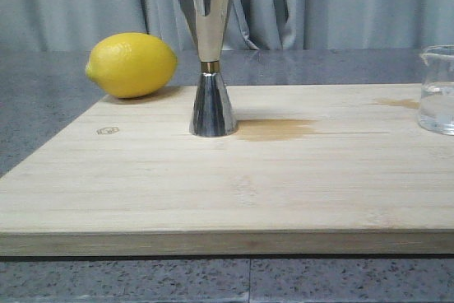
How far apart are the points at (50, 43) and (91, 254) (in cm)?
69.9
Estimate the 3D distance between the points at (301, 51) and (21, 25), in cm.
51.4
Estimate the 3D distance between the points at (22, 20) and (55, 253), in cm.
69.1
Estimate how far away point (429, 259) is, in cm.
20.8
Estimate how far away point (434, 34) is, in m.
0.771
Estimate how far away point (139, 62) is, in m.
0.382
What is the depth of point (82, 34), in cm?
77.4
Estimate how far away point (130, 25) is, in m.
0.743
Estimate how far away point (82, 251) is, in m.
0.207
